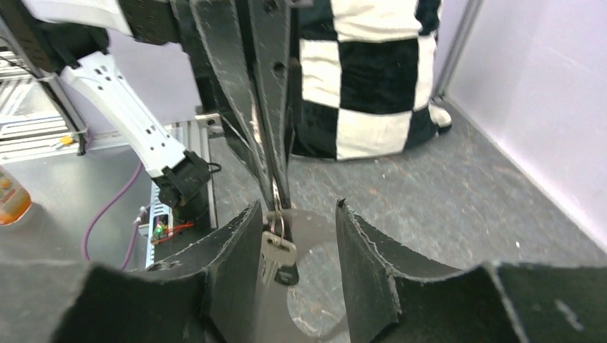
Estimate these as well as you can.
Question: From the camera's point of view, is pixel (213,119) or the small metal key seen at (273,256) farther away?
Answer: Pixel (213,119)

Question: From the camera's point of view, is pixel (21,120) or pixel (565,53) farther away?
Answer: Pixel (21,120)

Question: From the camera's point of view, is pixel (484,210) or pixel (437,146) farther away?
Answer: Pixel (437,146)

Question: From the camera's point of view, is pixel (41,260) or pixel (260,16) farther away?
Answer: Pixel (41,260)

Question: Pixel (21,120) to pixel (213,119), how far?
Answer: Approximately 0.916 meters

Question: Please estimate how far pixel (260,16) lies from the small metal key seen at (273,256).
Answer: Approximately 0.134 meters

